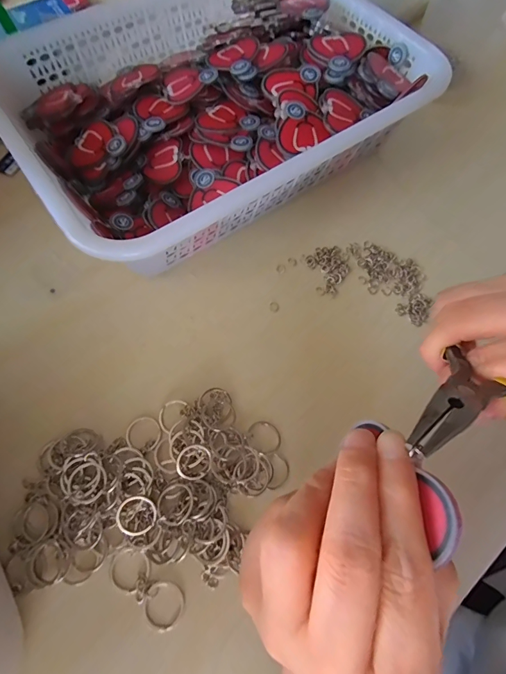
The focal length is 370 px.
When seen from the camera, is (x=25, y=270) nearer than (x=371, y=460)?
No

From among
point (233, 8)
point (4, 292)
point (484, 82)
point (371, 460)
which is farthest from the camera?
point (484, 82)

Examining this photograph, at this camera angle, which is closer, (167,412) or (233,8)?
(167,412)

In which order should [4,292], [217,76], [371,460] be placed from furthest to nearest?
[217,76] > [4,292] > [371,460]

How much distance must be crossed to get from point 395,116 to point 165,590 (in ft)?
1.248

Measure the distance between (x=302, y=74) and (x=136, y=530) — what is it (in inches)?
15.33

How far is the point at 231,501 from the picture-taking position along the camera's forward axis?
0.257 metres

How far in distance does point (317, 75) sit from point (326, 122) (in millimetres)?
61

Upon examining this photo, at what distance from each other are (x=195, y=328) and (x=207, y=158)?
0.519ft

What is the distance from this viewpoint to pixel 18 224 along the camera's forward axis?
1.058 ft

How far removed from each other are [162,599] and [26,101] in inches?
16.61

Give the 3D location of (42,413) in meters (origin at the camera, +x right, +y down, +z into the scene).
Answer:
(-0.155, 0.056, 0.273)

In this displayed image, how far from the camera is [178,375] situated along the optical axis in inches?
11.37

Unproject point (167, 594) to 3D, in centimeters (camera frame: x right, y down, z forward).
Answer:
(-5.3, 15.6, 23.5)

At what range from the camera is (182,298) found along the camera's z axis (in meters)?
0.314

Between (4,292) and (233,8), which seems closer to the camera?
(4,292)

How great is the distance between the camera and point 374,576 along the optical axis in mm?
113

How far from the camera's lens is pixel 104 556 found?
239 mm

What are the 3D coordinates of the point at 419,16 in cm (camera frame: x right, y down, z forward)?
(18.4, -35.4, 40.3)

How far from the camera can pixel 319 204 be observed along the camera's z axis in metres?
0.354

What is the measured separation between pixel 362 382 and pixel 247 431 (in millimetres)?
97

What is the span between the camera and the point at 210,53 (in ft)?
1.160

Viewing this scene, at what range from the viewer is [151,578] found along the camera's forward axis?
238mm
